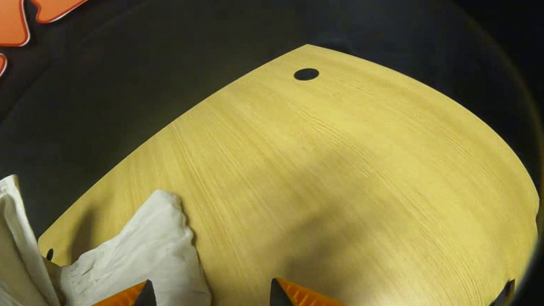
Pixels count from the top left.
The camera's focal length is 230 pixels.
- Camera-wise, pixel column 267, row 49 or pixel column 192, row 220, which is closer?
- pixel column 192, row 220
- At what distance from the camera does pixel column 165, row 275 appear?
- ~21.4 cm
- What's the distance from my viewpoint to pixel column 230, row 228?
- ~27.5 cm
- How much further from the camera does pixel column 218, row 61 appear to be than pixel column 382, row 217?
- ~26.9 cm
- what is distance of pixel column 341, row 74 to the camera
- ~43.0 cm
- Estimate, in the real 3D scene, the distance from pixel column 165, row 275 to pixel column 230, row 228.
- ~11.0 cm
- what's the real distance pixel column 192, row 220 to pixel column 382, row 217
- ~26.0 cm
